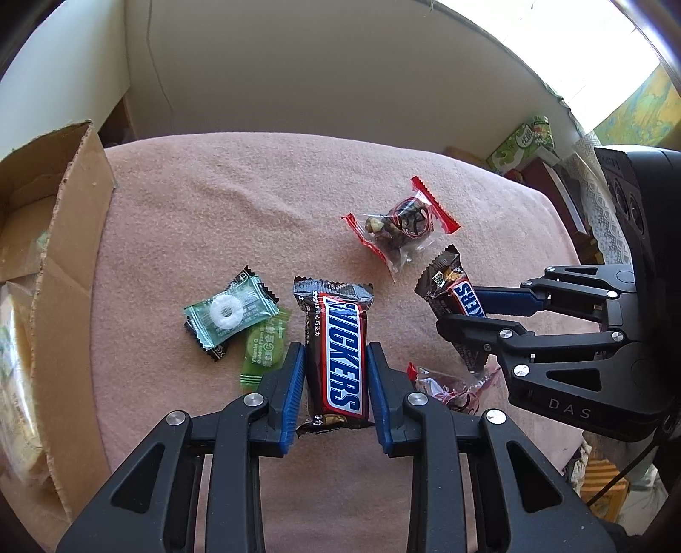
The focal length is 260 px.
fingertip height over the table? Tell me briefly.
The fingertips are 1.8 cm off the table.
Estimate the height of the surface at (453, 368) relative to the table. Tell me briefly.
The surface at (453, 368) is 0.0 cm above the table.
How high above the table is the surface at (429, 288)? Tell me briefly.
Relative to the table, the height of the surface at (429, 288) is 3.3 cm.
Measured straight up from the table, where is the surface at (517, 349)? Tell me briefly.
The surface at (517, 349) is 7.4 cm above the table.
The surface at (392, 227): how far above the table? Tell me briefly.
Relative to the table, the height of the surface at (392, 227) is 2.2 cm.
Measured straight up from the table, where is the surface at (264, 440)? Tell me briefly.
Measured up from the table, the surface at (264, 440) is at 6.8 cm.
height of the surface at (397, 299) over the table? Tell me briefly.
The surface at (397, 299) is 0.0 cm above the table.
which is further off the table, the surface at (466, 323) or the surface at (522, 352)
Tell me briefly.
The one that's higher is the surface at (522, 352).
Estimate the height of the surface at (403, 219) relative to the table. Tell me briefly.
Relative to the table, the height of the surface at (403, 219) is 2.7 cm.
